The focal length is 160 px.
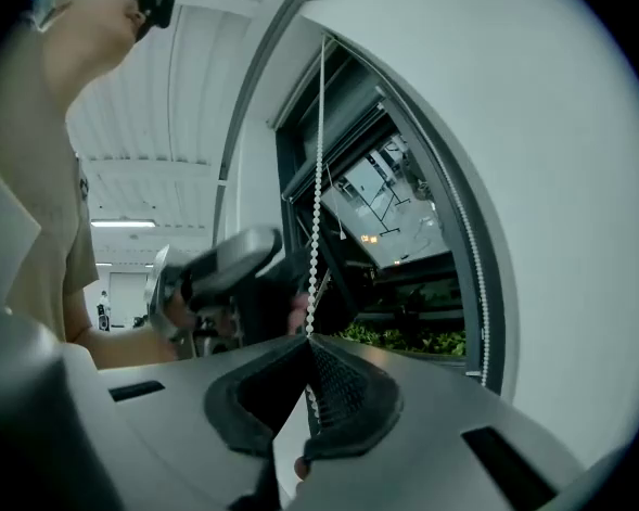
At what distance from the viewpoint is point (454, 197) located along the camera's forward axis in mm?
289

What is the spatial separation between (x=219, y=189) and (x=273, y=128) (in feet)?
4.37

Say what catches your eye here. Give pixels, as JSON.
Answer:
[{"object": "bead chain", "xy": [319, 141]}]

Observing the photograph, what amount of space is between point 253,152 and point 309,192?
49.8 centimetres

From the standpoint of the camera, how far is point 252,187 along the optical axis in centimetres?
84.8

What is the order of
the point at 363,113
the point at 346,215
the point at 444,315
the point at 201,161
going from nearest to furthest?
the point at 363,113, the point at 444,315, the point at 346,215, the point at 201,161

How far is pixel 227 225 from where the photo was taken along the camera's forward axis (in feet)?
5.38

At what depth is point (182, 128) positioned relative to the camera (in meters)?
1.03

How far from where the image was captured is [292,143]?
44.38 inches

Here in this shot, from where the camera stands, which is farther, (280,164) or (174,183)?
(174,183)

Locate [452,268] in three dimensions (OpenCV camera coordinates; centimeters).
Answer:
(76.4, 7.4, 80.3)

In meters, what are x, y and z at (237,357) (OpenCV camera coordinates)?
(-0.040, 0.051, 0.068)

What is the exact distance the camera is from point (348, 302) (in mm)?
1004

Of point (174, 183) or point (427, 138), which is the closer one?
point (427, 138)

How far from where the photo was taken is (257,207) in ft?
2.75

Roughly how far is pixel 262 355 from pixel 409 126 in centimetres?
57.4

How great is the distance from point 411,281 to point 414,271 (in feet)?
0.22

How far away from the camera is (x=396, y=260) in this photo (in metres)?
1.10
